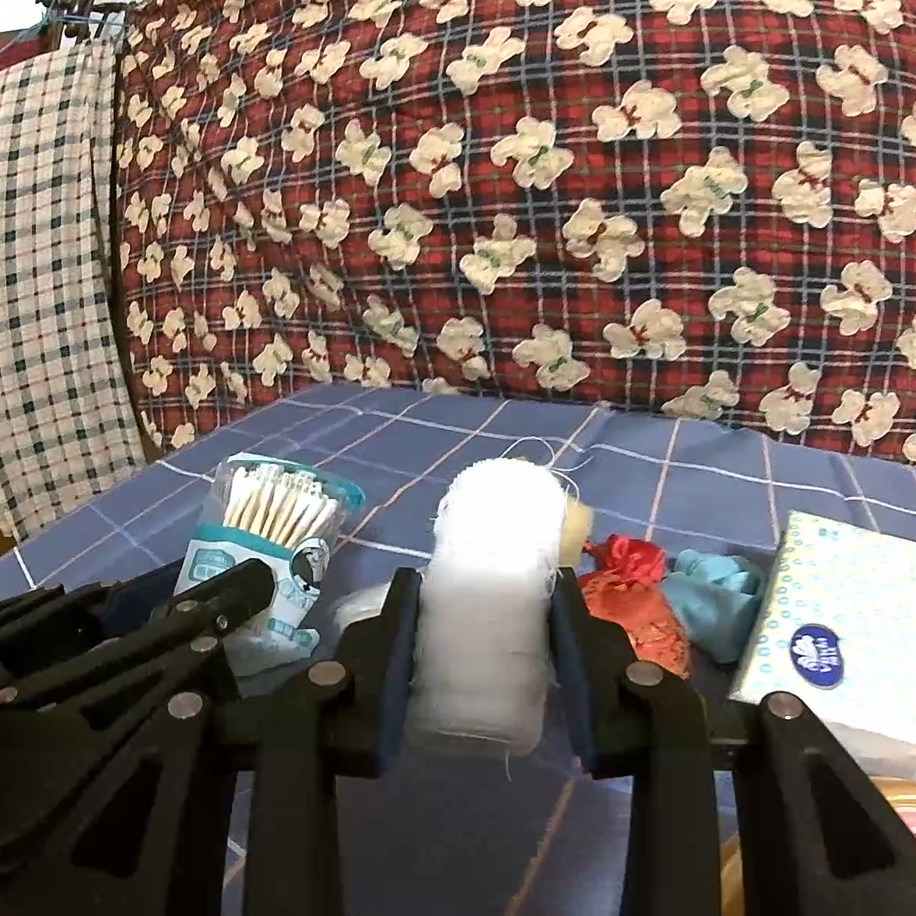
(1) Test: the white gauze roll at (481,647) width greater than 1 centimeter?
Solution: Yes.
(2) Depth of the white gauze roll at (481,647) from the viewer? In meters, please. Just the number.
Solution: 0.098
